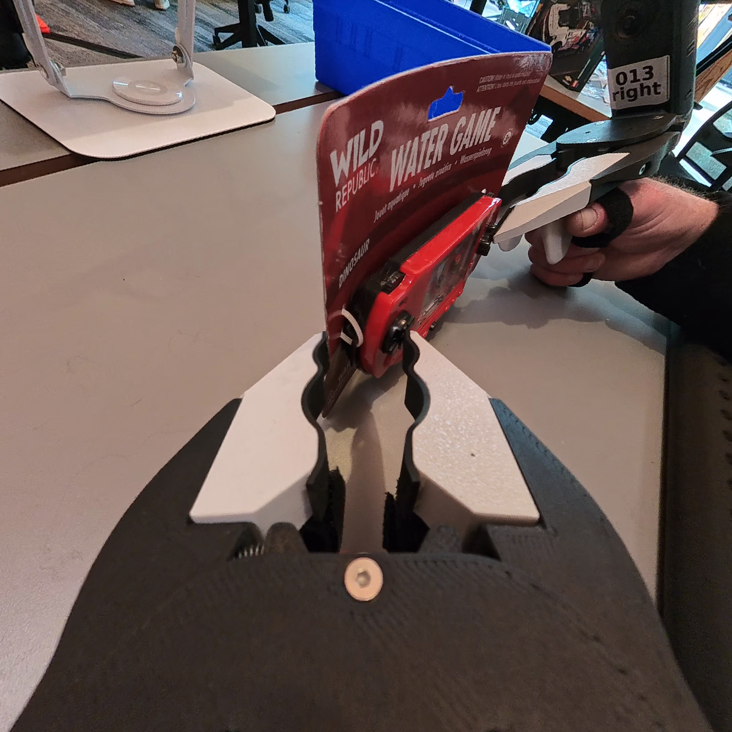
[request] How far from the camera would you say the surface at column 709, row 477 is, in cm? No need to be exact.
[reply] Approx. 20 cm.
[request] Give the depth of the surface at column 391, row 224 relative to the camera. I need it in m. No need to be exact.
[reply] Approx. 0.13 m.
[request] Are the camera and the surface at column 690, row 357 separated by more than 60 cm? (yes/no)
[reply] No.
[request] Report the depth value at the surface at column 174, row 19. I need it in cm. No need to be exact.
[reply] Approx. 253 cm.
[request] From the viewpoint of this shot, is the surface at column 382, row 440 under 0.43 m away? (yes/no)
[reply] Yes.
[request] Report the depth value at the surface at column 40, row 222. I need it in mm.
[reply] Approx. 215 mm.
